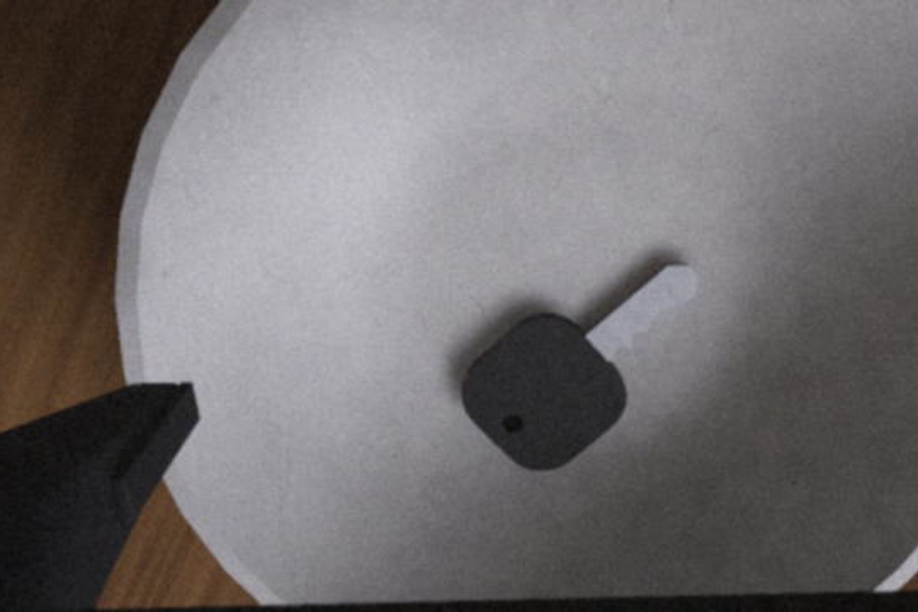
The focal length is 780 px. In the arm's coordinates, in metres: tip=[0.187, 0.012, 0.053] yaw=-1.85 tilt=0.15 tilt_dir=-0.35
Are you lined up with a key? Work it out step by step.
Key: pixel (563, 374)
Going straight down, the gripper lands at: (567, 295)
Gap right in the image ≈ -0.001 m
Gap up in the image ≈ -0.015 m
Image right, in the arm's axes = (cos(yaw), sin(yaw)) = (cos(-1.85), sin(-1.85)) = (-0.276, -0.961)
Image up, in the arm's axes = (-sin(yaw), cos(yaw)) = (0.961, -0.276)
Move = gap right * image right + gap up * image up = -0.001 * (-0.276, -0.961) + (-0.015) * (0.961, -0.276) = (-0.014, 0.005) m
New position = tip + move = (0.187, 0.012) + (-0.014, 0.005) = (0.173, 0.017) m
Distance to move = sqrt((-0.014)^2 + 0.005^2) = 0.015 m
Lined up (within 0.02 m)? 0.015 < 0.02, so yes
